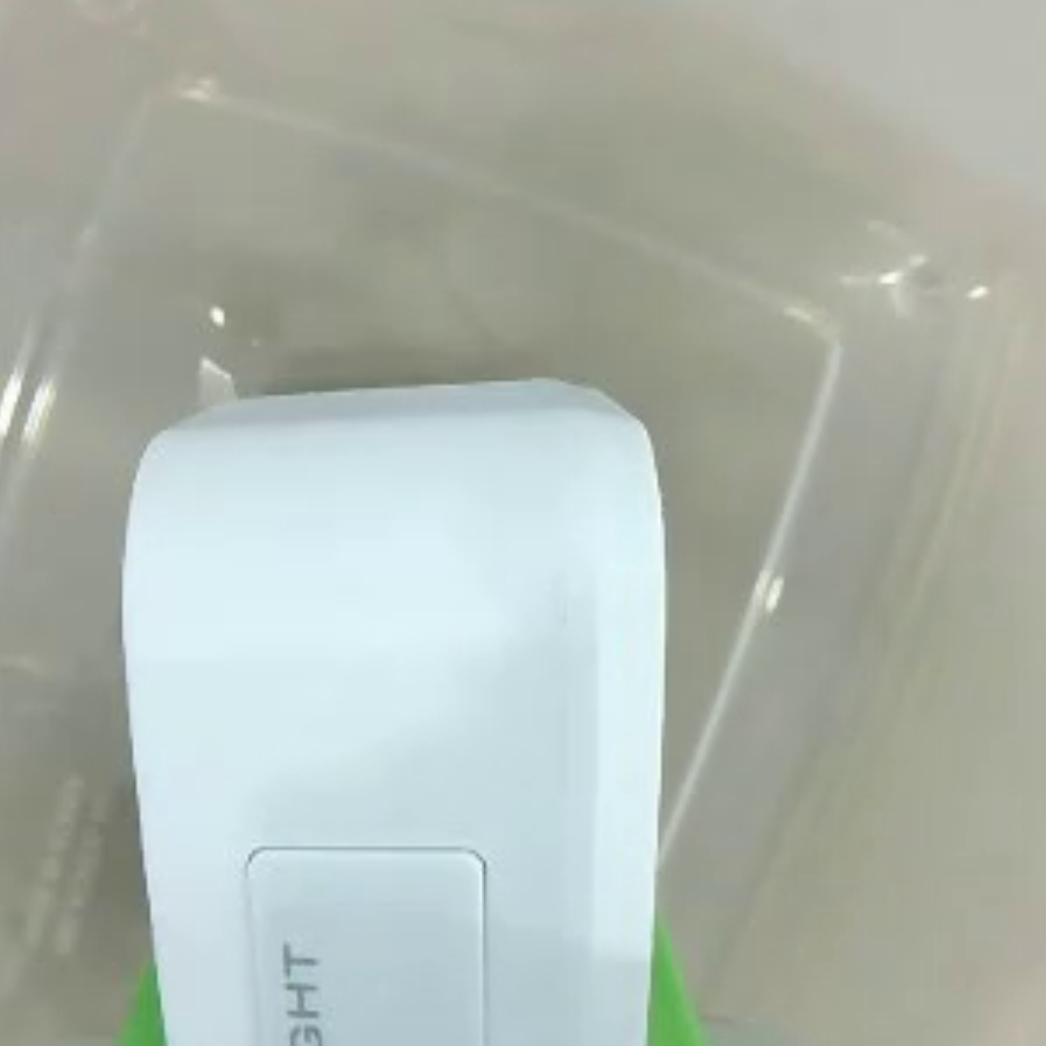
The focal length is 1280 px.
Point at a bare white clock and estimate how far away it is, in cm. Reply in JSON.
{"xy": [393, 680], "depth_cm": 9.6}
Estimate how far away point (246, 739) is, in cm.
9.8
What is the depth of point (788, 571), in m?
0.194
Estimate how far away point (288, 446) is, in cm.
9.9
